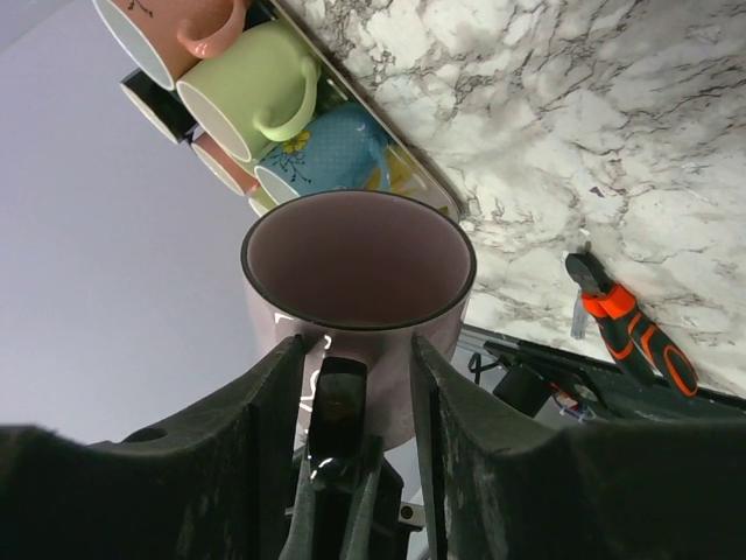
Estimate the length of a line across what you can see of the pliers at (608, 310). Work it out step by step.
Real size ≈ 13.8 cm
Endpoints: (566, 262), (678, 391)
Apparent size = √((678 − 566)² + (391 − 262)²) = 171 px
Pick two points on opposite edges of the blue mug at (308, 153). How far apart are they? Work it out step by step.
Real size ≈ 10.7 cm
Endpoints: (262, 160), (387, 143)
Apparent size = √((387 − 262)² + (160 − 143)²) = 126 px
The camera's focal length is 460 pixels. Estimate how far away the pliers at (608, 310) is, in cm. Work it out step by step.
Distance = focal length × real size ÷ apparent size = 460 × 13.8 ÷ 171 = 37.1 cm
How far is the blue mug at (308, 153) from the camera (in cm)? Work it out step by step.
Distance = focal length × real size ÷ apparent size = 460 × 10.7 ÷ 126 = 39.1 cm
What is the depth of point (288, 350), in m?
0.123
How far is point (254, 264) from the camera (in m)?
0.174
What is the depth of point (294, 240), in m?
0.199
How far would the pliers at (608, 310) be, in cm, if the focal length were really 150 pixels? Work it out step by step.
Distance = focal length × real size ÷ apparent size = 150 × 13.8 ÷ 171 = 12.1 cm
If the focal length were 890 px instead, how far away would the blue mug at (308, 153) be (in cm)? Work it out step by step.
Distance = focal length × real size ÷ apparent size = 890 × 10.7 ÷ 126 = 75.6 cm
